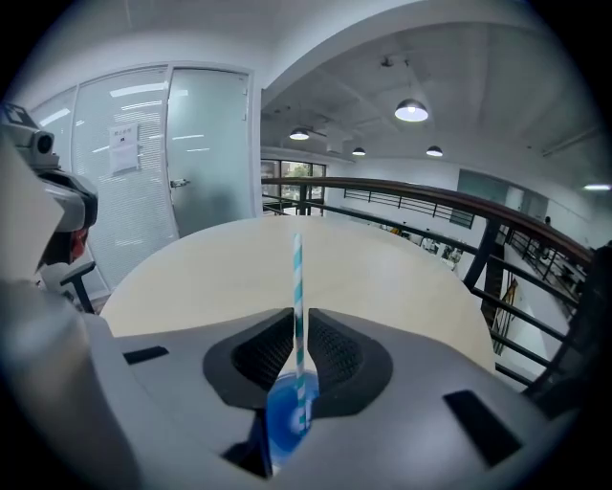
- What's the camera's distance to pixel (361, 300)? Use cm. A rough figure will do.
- 28 centimeters.
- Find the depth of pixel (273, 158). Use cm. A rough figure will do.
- Estimated at 490 centimeters.
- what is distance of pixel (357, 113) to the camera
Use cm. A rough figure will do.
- Somewhere near 357 centimeters.
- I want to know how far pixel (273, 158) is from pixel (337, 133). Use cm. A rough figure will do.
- Looks like 244 centimeters.
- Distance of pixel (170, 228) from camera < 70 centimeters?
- no
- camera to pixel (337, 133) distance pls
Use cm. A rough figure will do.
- It's about 383 centimeters away.
